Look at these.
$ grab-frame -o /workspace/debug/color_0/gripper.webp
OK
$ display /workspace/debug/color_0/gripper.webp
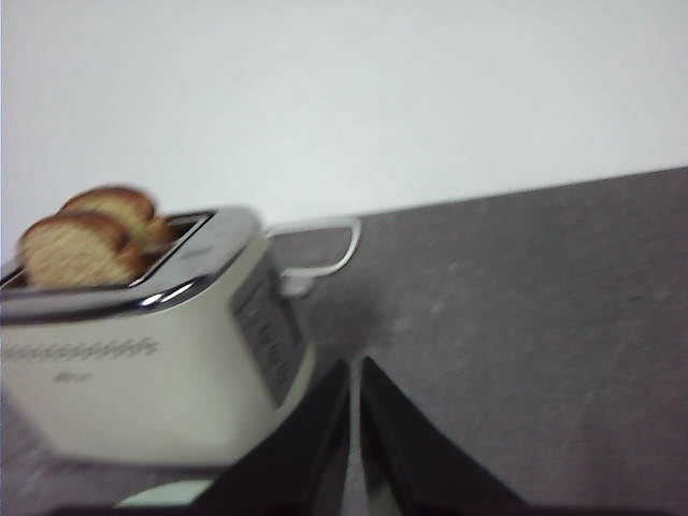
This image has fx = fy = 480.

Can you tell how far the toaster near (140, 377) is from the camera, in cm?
33.8 cm, roughly.
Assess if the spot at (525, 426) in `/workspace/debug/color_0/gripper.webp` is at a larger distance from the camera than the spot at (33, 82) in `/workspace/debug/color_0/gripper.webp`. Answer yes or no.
no
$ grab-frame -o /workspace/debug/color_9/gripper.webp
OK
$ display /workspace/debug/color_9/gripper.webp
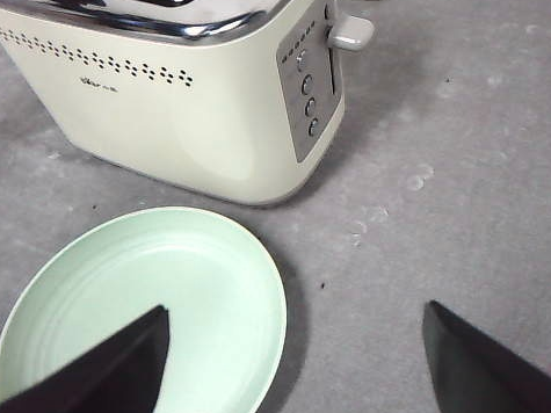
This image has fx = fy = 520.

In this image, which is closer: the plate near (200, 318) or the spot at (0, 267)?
The closer one is the plate near (200, 318).
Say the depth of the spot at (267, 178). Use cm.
Around 38.4 cm.
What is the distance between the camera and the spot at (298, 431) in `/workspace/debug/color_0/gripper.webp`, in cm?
It's 8.5 cm away.
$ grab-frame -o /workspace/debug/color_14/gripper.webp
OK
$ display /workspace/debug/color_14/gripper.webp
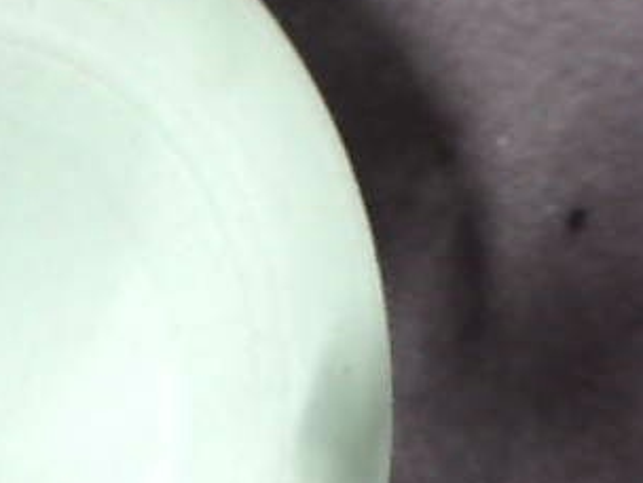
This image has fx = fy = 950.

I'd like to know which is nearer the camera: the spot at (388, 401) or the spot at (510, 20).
Pretty sure it's the spot at (388, 401).
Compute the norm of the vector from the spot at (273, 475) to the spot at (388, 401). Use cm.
I get 3.7 cm.
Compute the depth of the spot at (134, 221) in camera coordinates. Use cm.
Around 17.6 cm.
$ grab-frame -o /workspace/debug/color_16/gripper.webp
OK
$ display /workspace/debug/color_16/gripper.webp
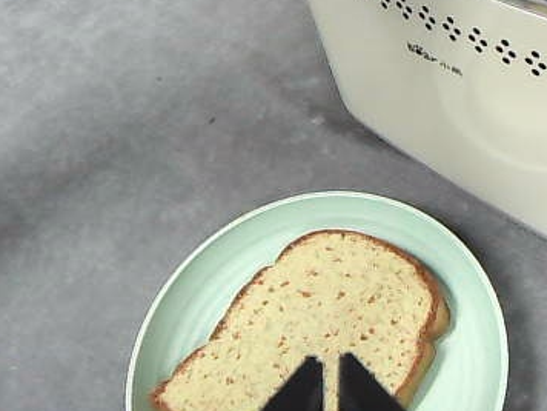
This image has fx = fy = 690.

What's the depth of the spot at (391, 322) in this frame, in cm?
35.0 cm or so.
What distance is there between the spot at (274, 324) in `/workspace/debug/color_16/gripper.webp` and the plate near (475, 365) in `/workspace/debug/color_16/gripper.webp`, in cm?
They're about 10.7 cm apart.
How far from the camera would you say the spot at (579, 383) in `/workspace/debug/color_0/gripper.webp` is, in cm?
That's 39.1 cm.
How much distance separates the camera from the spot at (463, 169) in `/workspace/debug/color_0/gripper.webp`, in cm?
The spot at (463, 169) in `/workspace/debug/color_0/gripper.webp` sits about 71.8 cm away.
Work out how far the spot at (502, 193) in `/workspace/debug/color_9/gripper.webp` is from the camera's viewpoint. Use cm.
Estimated at 40.0 cm.
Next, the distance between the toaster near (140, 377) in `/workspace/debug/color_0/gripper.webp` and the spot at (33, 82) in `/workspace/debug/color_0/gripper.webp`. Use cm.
My estimate is 67.4 cm.
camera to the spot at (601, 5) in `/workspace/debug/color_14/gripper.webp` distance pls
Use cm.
Close to 15.9 cm.
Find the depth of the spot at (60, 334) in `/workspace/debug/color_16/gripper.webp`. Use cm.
The camera is 44.3 cm from the spot at (60, 334) in `/workspace/debug/color_16/gripper.webp`.
